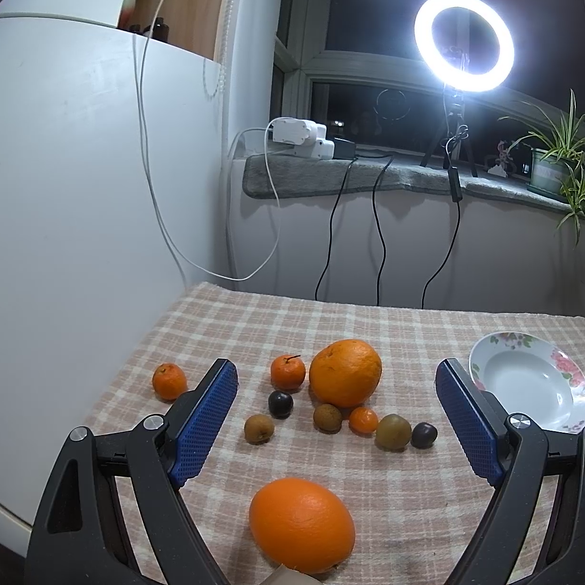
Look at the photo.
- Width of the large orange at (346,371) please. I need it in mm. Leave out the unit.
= 70
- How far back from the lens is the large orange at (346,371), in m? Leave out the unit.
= 0.255
